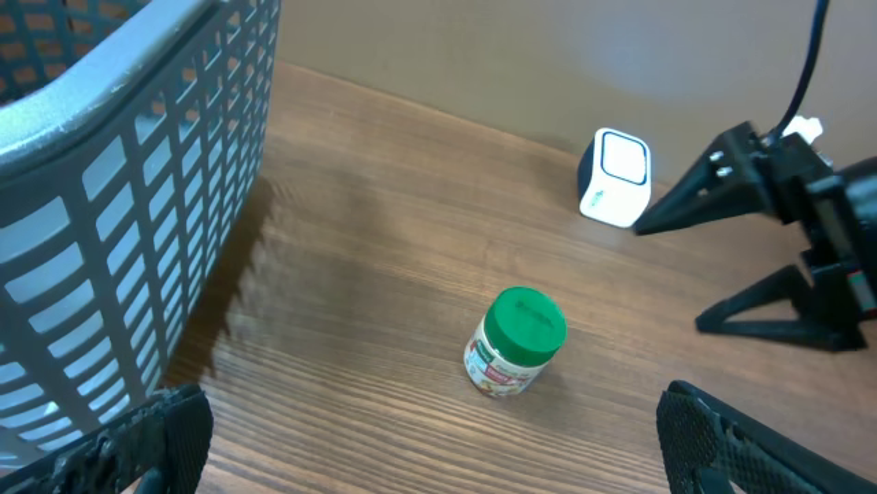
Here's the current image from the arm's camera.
(1) Estimate how far from the lens the jar is.
a. 35.4 cm
b. 10.7 cm
c. 19.4 cm
Solution: a.
(2) Give your best guess for how wide the jar is.
a. 6.2 cm
b. 13.6 cm
c. 2.8 cm
d. 29.8 cm
Solution: a.
(3) How long is the jar, as best you can tell?
a. 19.3 cm
b. 66.7 cm
c. 35.9 cm
d. 10.4 cm
Solution: d.
